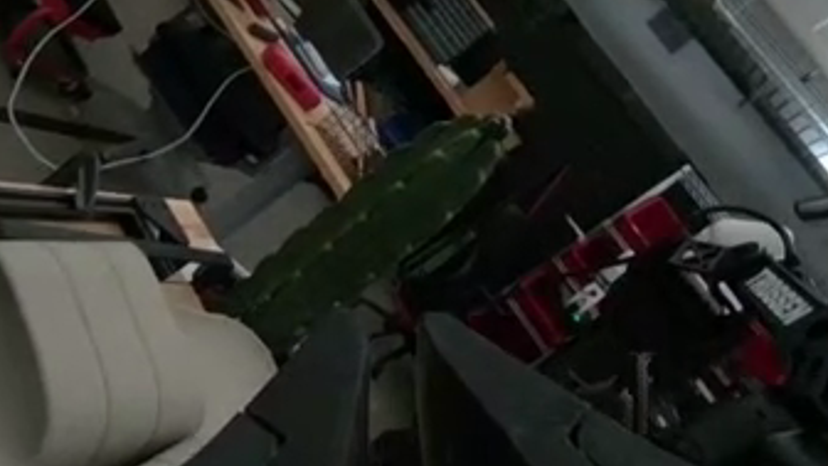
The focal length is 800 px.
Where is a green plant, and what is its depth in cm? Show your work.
Position in the image: (402, 203)
Opposite edges: (347, 193), (402, 259)
Apparent span = sqrt((402 - 347)^2 + (259 - 193)^2) = 86 px
True span: about 6.0 cm
Depth = focal length * true span / apparent span = 800 * 6.0 / 86 = 55.8 cm
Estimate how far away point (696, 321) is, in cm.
69.2
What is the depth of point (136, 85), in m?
3.325
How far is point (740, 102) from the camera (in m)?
4.415
